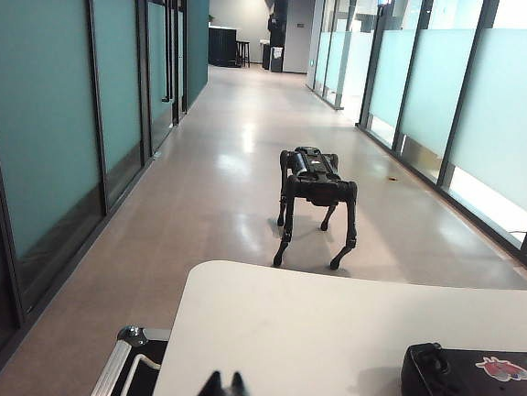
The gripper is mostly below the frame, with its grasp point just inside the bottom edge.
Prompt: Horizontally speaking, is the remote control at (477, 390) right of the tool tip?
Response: yes

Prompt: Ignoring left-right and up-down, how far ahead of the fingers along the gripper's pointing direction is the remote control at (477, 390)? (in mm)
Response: about 196 mm

